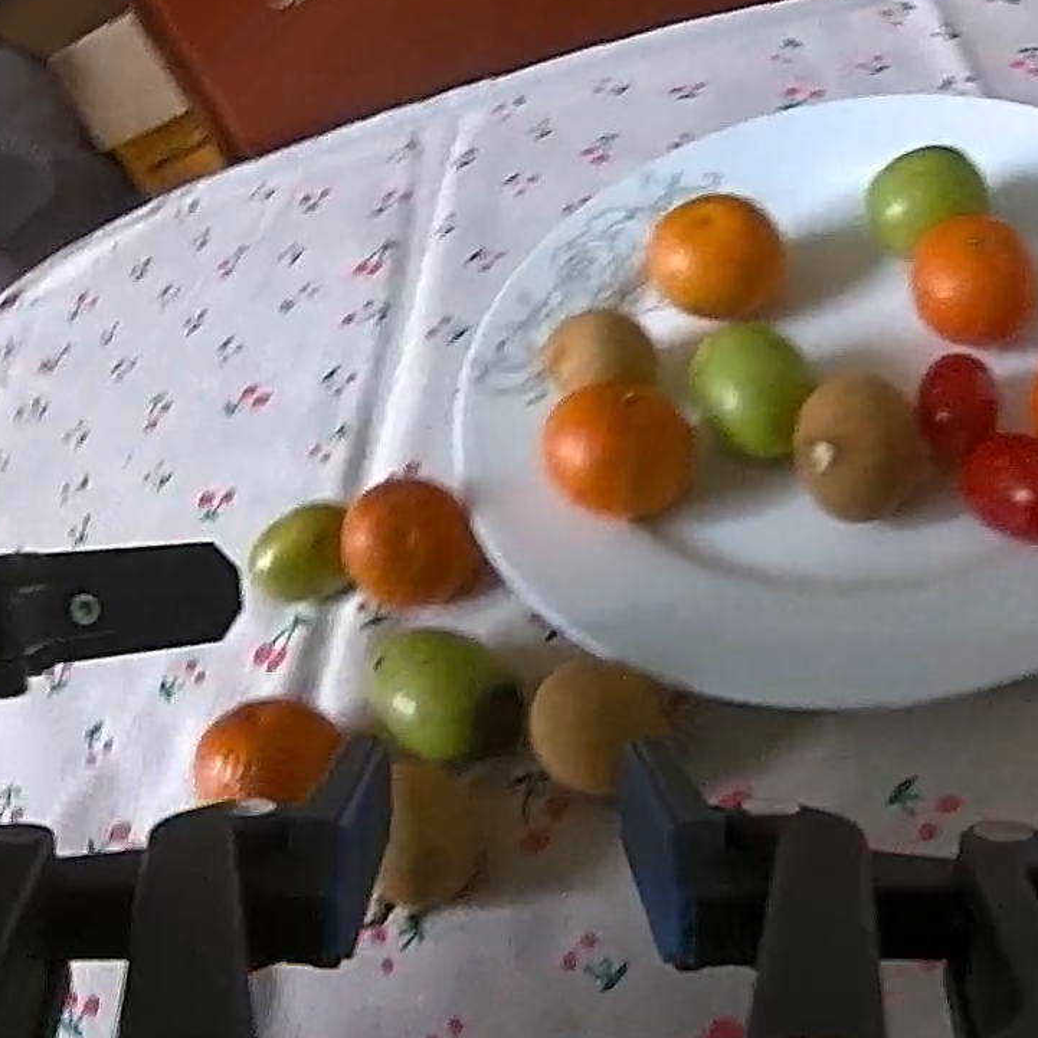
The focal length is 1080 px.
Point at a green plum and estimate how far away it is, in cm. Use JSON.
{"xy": [747, 376], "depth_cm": 22.9}
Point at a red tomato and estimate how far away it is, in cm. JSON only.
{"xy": [1028, 485], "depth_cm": 19.0}
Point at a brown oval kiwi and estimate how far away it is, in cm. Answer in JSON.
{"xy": [860, 454], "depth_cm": 20.7}
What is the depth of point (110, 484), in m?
0.35
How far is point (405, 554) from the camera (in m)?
0.25
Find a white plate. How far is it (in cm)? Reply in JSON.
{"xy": [740, 596], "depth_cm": 21.6}
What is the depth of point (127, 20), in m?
0.54
